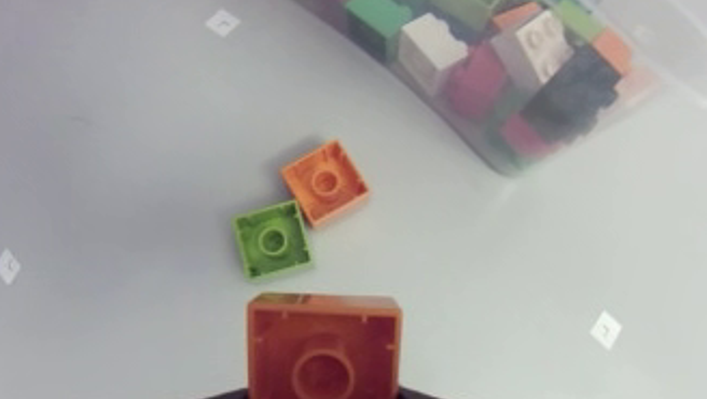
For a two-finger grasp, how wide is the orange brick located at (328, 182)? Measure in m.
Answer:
roughly 0.033 m
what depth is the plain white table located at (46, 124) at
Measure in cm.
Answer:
Maybe 26.6 cm.
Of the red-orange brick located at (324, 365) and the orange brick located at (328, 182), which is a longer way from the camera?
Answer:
The farther one is the orange brick.
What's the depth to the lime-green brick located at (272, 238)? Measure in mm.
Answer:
About 234 mm from the camera.
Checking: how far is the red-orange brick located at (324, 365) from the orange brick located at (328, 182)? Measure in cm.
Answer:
Approximately 14.9 cm.
